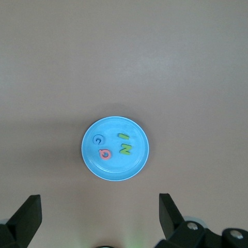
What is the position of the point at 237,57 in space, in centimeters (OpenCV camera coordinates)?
(32.0, -18.8, 57.6)

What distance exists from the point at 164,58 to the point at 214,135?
27.2 cm

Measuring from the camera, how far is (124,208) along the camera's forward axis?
2.120 ft

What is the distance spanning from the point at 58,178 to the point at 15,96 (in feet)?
0.928

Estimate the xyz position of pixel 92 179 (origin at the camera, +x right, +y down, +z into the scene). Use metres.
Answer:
(-0.101, 0.176, 0.626)

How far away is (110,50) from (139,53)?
8.2 cm

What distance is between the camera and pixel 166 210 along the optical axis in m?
0.127

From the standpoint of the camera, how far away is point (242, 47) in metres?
0.572

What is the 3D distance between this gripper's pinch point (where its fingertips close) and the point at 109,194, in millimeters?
503

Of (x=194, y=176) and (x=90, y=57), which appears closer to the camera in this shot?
(x=90, y=57)

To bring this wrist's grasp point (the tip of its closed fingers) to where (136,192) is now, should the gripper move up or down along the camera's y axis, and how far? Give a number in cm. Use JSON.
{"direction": "down", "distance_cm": 15.8}

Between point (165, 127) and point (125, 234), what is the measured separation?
38.3cm

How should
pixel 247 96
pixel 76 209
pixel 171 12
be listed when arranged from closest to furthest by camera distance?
pixel 171 12 < pixel 247 96 < pixel 76 209

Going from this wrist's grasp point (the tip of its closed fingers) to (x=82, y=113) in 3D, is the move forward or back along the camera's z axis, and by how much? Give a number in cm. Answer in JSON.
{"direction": "forward", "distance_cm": 42.7}

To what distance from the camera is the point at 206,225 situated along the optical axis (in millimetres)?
665

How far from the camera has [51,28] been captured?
54.6cm

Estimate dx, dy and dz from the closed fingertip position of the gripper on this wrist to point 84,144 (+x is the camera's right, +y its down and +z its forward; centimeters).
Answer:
(-9.6, 0.0, 42.3)

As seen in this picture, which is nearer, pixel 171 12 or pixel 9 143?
pixel 171 12

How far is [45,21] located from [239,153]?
0.689 metres

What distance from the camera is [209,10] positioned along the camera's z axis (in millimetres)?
552

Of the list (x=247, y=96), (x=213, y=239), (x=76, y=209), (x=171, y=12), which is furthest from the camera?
(x=76, y=209)

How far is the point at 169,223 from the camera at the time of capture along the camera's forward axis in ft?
0.402

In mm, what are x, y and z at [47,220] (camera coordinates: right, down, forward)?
(-254, 321, 646)

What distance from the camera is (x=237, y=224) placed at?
66.7cm

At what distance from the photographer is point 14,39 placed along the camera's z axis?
547mm

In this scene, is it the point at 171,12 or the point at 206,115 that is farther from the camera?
the point at 206,115

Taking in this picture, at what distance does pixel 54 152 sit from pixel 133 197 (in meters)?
0.288
